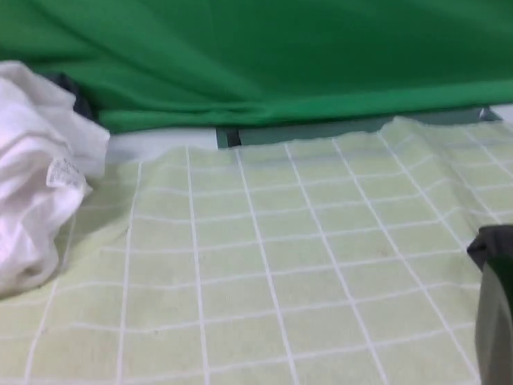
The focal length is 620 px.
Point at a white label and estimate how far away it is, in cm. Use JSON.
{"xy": [63, 175], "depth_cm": 44.8}
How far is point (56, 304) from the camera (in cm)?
39.3
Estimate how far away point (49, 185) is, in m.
0.44
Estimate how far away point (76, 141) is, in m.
0.53
